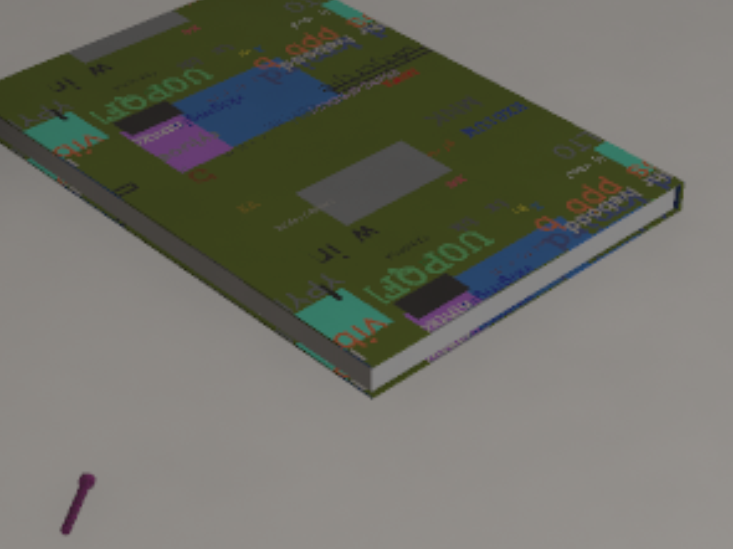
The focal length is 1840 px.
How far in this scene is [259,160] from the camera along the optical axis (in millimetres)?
665

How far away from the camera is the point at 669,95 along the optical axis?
72.5cm

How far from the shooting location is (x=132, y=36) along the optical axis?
738 mm

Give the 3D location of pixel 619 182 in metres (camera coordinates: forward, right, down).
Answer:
(0.652, 0.090, -0.033)

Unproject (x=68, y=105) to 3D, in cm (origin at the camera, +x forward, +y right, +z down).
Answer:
(69.5, -11.0, -6.3)

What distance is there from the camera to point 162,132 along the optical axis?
680 millimetres

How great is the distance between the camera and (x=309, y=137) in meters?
0.677

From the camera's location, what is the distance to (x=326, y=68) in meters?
0.717

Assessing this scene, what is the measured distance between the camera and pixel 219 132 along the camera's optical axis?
0.680m

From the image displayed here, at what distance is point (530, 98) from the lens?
724 millimetres

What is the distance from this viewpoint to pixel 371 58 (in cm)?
72.3

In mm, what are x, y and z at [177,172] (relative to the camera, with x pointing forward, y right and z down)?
(659, -66, -36)
